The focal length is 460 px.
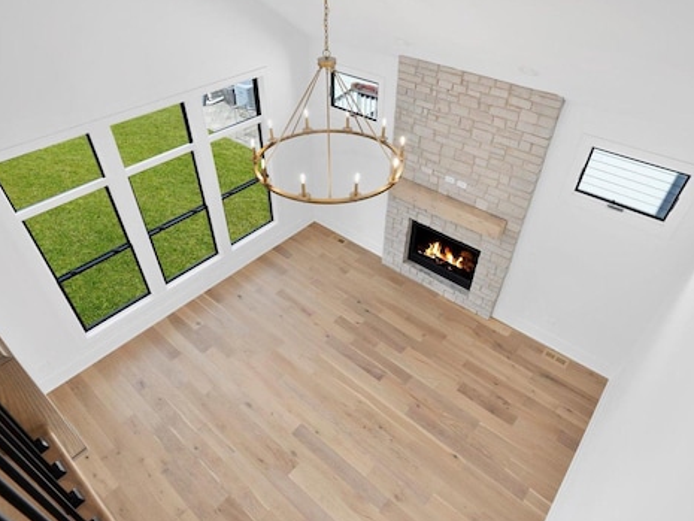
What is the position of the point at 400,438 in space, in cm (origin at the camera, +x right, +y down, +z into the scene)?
(50, 164, 434)

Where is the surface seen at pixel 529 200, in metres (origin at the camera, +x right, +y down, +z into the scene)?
(1.76, -0.58, 4.49)

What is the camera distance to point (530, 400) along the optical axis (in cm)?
466

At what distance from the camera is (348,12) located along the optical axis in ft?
13.3

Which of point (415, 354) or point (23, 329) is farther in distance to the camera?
point (415, 354)

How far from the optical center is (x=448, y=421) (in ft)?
14.7

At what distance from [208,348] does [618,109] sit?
4.46 m

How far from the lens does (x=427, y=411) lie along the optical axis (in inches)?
179

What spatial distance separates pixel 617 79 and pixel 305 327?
3.77 metres

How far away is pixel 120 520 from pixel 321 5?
4.68 metres

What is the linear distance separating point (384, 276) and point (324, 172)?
66.0 inches

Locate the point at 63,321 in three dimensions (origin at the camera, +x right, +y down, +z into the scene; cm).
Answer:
(-271, 58, 443)

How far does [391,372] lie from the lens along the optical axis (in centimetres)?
489

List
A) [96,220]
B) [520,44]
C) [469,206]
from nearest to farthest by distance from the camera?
1. [520,44]
2. [469,206]
3. [96,220]

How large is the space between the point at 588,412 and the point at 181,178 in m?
7.47

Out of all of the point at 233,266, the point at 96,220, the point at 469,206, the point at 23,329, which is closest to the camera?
the point at 23,329

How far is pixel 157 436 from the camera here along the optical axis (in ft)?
14.0

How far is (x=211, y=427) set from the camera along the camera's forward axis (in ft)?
14.3

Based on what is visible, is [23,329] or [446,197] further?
[446,197]

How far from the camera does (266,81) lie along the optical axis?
17.0 feet

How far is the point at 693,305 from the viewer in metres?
2.55

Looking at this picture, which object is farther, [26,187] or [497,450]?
[26,187]

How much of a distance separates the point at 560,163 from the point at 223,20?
11.3 ft
